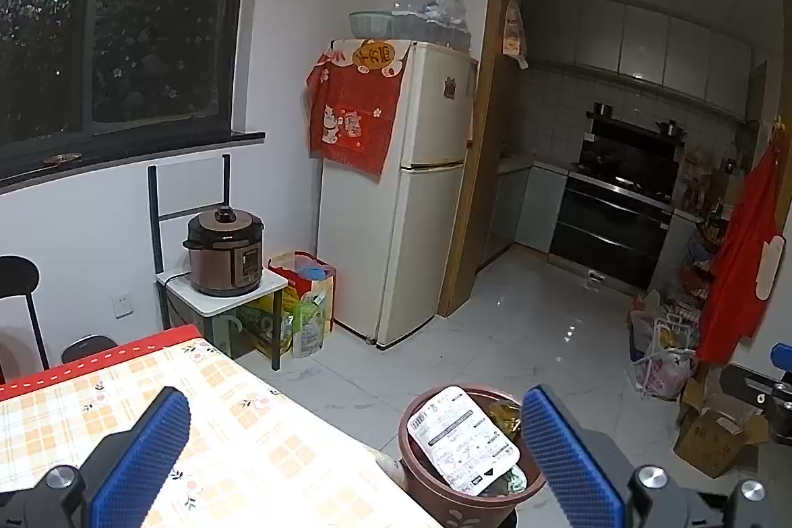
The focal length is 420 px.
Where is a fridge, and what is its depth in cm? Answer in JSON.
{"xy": [388, 228], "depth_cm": 172.2}
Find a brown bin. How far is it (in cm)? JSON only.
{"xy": [470, 517], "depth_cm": 52.5}
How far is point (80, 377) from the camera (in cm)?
55.9
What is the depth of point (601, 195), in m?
2.788
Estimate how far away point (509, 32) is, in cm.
166.3
